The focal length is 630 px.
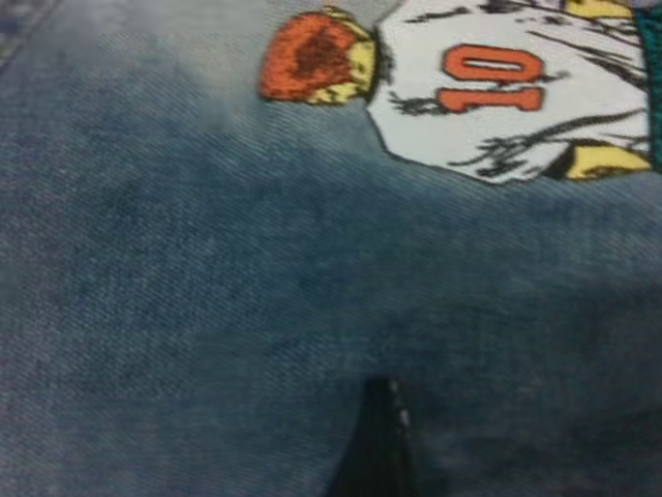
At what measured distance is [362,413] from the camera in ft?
0.362

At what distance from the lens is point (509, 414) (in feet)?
0.409

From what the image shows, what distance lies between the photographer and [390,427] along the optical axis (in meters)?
0.104

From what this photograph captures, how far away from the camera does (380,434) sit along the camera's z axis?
10.2 cm

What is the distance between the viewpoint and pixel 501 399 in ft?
0.408

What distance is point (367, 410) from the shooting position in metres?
0.111

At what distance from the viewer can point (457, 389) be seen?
0.125m
